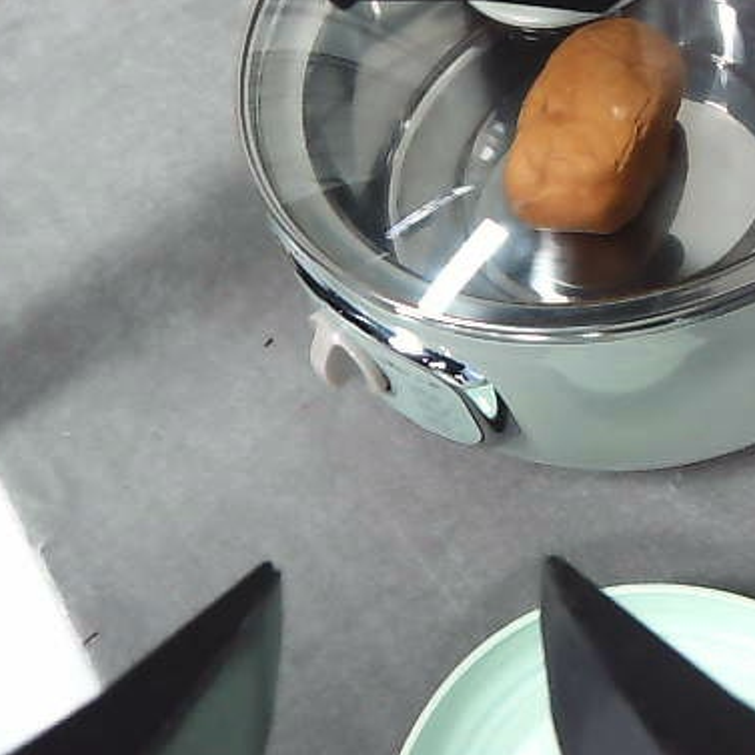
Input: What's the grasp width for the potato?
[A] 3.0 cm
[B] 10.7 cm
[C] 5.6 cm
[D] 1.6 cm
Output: [C] 5.6 cm
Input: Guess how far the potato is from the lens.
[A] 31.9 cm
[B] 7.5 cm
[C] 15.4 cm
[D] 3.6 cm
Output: [A] 31.9 cm
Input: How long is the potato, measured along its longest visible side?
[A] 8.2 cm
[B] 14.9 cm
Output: [A] 8.2 cm
